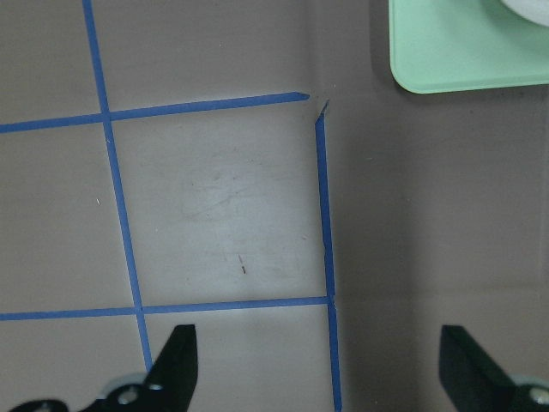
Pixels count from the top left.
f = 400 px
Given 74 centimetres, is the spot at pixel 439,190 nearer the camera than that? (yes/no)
Yes
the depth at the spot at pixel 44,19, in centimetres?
43.8 centimetres
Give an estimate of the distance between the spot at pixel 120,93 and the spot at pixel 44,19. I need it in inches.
4.5 inches
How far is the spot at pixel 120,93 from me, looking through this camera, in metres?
0.451 metres
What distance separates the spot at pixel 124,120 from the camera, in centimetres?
45.8 centimetres
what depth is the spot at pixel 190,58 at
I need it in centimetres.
43.8 centimetres
